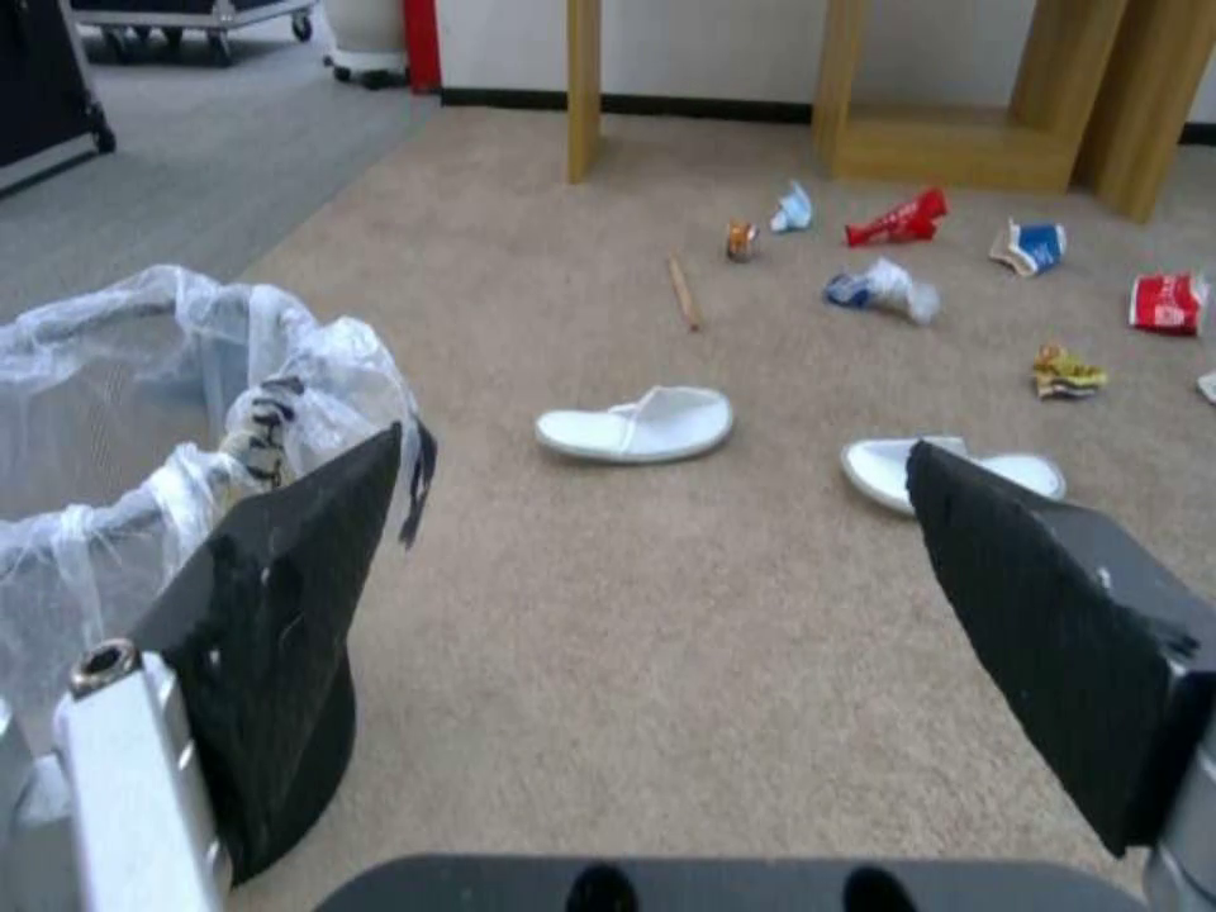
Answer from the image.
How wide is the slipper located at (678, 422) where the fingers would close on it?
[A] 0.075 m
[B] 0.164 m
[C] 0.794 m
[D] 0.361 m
A
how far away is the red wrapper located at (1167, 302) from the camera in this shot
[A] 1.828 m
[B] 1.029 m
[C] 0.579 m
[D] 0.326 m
B
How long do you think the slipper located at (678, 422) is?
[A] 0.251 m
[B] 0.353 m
A
